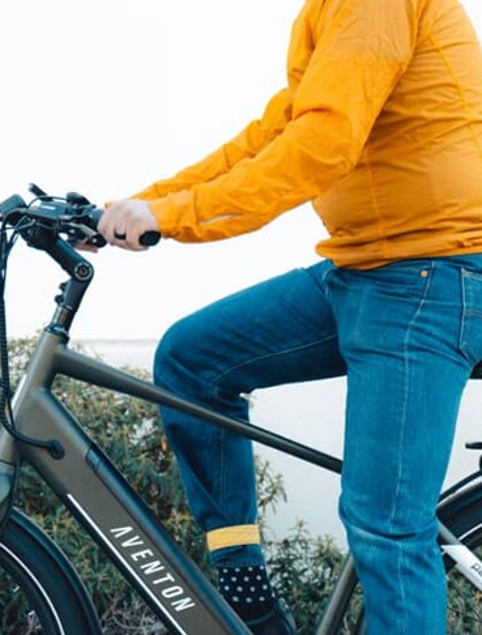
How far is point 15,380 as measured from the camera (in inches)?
236

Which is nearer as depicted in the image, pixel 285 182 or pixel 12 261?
pixel 285 182

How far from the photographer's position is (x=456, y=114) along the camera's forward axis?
3716 millimetres

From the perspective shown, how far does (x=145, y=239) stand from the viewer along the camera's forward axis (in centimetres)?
351

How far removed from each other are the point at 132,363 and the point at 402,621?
8.48 feet

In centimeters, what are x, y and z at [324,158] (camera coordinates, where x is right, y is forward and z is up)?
(15, 351, 28)

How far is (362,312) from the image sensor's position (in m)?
3.76

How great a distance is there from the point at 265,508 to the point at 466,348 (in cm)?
222

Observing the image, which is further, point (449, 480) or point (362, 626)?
point (449, 480)

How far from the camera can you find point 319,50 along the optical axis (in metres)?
3.59

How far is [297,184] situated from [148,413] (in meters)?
2.22

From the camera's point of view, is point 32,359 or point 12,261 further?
point 12,261

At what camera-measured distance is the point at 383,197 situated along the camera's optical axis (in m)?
3.73

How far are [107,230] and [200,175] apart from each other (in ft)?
1.78

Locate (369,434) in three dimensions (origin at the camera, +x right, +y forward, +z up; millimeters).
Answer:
(242, 3698, -221)

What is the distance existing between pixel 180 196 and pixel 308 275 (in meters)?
0.50

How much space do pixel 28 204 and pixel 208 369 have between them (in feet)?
1.58

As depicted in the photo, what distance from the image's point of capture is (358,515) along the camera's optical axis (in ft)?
12.2

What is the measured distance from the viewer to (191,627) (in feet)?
12.6

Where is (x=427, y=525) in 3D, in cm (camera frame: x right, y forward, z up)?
(36, 372, -40)

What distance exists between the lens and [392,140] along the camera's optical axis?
3.71m
